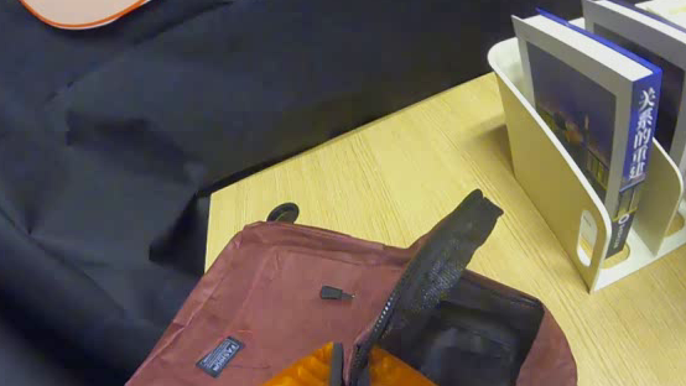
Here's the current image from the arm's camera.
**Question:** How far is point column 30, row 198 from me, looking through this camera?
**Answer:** That's 486 millimetres.

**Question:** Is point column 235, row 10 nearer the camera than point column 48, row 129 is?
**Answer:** yes

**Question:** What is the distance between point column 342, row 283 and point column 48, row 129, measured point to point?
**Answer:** Estimated: 545 millimetres.

